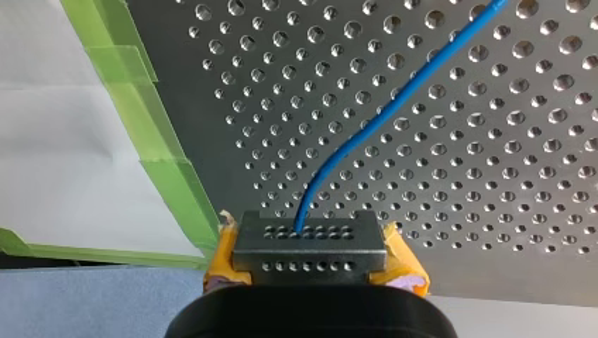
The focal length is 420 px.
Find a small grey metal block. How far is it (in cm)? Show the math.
Position in the image: (329, 255)
Edge pixels: (234, 247), (384, 247)
Apparent size = 384 − 234 = 150 px
Physical size ≈ 3.9 cm
Depth = focal length × physical size ÷ apparent size = 420 × 3.9 ÷ 150 = 10.9 cm
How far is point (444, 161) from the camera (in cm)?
26.9
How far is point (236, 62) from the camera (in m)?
0.255
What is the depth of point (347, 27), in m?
0.224
